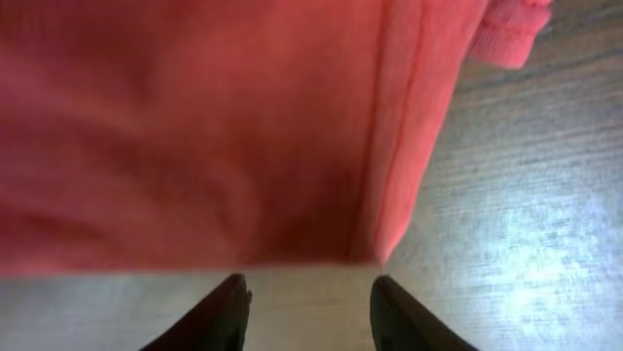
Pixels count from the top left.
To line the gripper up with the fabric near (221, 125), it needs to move 0.031 meters to the left.
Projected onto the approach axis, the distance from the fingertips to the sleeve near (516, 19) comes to 0.028 meters.
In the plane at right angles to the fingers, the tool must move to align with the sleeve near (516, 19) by 0.059 meters to the right and 0.074 meters up.
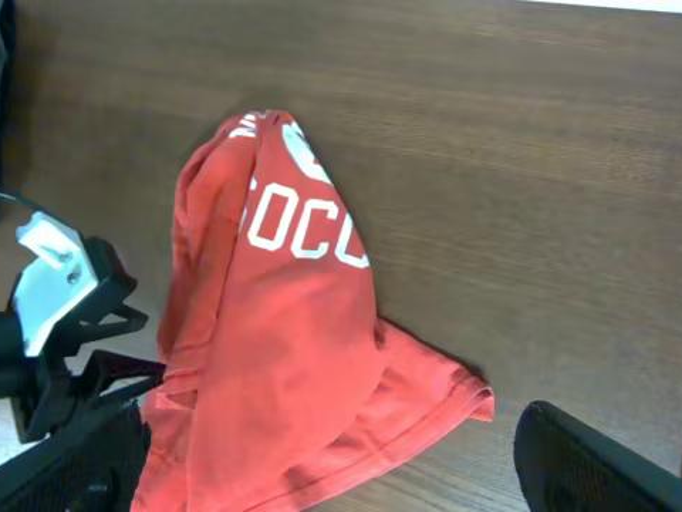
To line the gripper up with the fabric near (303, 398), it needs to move 0.022 meters to the left.
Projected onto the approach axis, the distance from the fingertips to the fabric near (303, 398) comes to 0.210 meters.
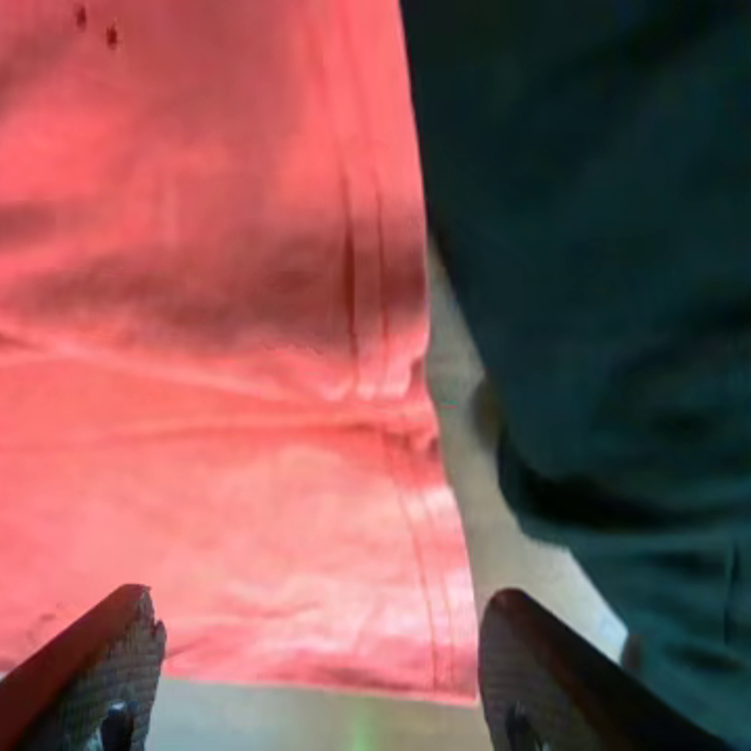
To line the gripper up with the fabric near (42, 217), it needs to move 0.060 meters to the left.
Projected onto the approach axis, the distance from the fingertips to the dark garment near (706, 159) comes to 0.046 meters.
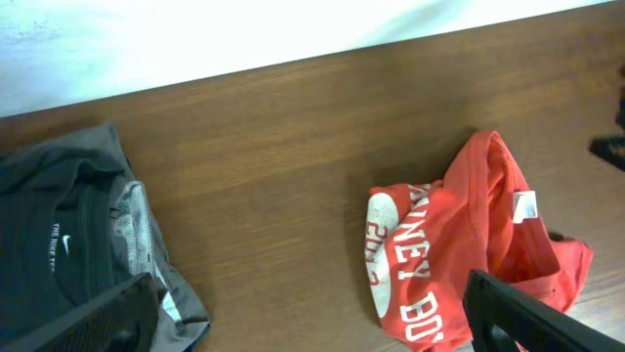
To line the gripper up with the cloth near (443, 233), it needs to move 0.151 meters to the right.
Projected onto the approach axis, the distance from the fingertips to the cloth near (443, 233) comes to 0.229 meters.
